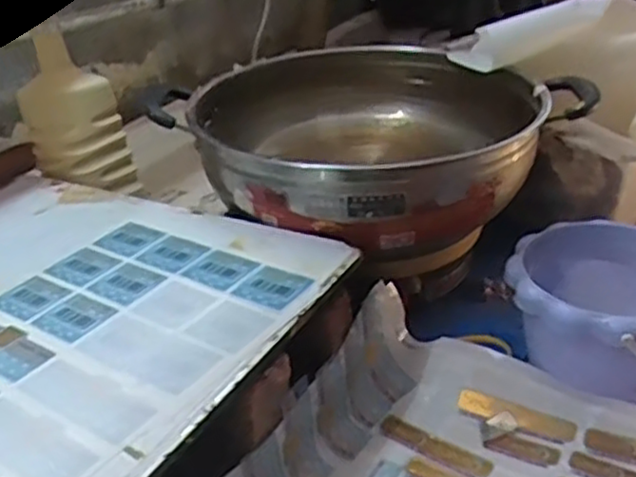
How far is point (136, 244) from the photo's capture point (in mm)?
616

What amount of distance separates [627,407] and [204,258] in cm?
35.1

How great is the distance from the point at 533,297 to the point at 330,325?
0.511 feet

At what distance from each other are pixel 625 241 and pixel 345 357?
0.266 metres

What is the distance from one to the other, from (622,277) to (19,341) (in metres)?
0.496

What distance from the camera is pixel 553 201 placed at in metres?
0.796

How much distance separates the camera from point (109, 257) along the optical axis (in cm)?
60.1

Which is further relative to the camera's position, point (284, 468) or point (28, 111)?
point (28, 111)

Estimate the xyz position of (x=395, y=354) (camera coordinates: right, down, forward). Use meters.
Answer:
(0.069, 0.103, 0.652)

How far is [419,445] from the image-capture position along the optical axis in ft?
1.900

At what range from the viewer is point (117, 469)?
40.5 centimetres

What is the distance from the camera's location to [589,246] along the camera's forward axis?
25.98 inches

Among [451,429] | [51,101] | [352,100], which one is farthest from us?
[352,100]

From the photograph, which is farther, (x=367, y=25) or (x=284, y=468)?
(x=367, y=25)

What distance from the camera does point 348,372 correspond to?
590mm

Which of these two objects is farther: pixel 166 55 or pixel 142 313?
pixel 166 55

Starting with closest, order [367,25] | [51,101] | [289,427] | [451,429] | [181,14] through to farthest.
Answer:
[289,427] → [451,429] → [51,101] → [181,14] → [367,25]

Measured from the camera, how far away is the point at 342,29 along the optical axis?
73.93 inches

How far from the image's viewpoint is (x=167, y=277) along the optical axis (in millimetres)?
568

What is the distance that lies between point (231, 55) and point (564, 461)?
1.095 m

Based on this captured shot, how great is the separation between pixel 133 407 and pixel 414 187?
10.23 inches

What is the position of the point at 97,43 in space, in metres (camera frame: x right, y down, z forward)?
(-0.334, -0.296, 1.128)

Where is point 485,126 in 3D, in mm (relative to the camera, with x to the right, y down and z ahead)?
(174, -116, 766)
